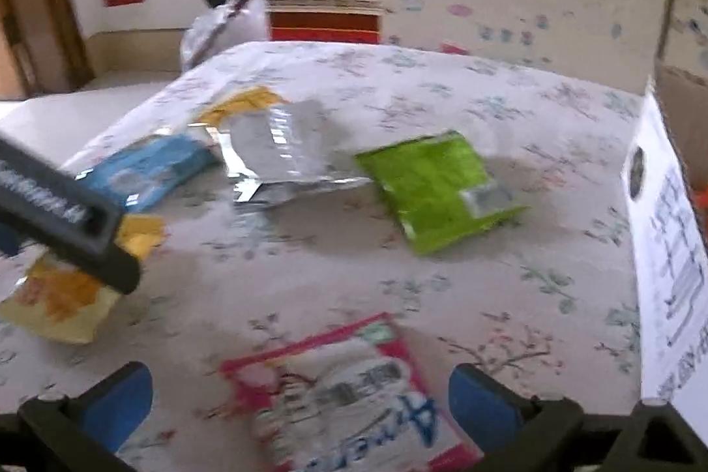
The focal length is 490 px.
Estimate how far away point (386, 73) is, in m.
0.40
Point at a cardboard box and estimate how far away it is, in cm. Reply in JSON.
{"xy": [678, 272], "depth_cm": 14.9}
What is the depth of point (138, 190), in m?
0.28
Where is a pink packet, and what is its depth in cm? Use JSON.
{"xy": [346, 409], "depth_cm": 17.0}
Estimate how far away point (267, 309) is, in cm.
22.0
